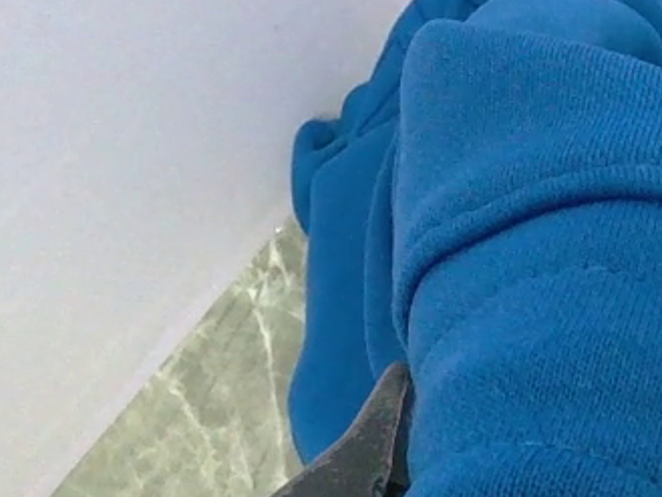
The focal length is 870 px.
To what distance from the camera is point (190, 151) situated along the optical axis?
49.4cm

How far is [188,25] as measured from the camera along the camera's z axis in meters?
0.449

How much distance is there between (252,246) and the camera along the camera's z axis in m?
0.562

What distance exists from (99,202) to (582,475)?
421 millimetres

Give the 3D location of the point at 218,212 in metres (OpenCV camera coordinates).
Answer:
(-0.064, -0.021, 0.531)

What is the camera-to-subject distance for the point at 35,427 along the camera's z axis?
0.528 m

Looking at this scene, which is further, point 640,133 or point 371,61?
point 371,61

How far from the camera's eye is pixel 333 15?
50.8cm

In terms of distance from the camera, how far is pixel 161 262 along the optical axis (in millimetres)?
524

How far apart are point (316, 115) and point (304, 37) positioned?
0.056 meters

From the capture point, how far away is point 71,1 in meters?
0.405

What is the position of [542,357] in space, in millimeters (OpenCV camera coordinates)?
(24, 12, 95)

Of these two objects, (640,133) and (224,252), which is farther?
(224,252)

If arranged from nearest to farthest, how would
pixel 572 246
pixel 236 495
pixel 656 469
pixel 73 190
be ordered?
pixel 656 469 < pixel 572 246 < pixel 73 190 < pixel 236 495

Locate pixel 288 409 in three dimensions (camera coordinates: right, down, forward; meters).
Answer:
(-0.023, 0.093, 0.509)

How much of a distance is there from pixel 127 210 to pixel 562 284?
0.408 m

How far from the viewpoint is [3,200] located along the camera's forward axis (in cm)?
43.8

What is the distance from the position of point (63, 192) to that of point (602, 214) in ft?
1.262

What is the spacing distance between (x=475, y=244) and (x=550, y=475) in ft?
0.154

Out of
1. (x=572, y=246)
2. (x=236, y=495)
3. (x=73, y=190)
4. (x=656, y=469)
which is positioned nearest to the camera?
(x=656, y=469)

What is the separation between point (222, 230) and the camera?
0.543m

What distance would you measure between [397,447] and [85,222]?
1.293ft

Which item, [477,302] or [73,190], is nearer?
[477,302]
